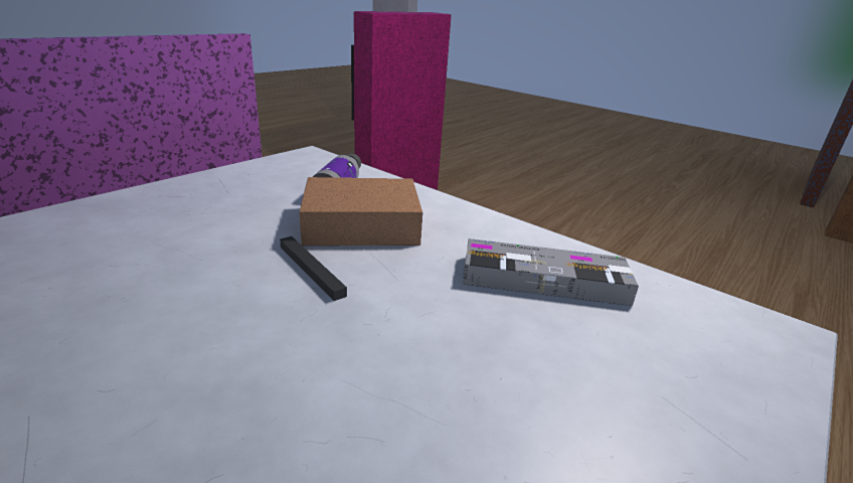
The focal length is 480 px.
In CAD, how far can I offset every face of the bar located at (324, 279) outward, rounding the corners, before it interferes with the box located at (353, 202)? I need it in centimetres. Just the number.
0.7
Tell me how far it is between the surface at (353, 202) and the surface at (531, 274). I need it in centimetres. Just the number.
22.9
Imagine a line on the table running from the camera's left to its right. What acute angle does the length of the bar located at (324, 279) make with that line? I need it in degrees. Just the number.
52
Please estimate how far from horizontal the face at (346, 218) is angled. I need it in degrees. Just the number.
90
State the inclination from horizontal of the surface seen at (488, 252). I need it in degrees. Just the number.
0
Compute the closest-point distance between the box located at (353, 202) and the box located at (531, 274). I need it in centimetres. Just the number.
5.9
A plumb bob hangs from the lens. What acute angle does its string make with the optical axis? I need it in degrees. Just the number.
63
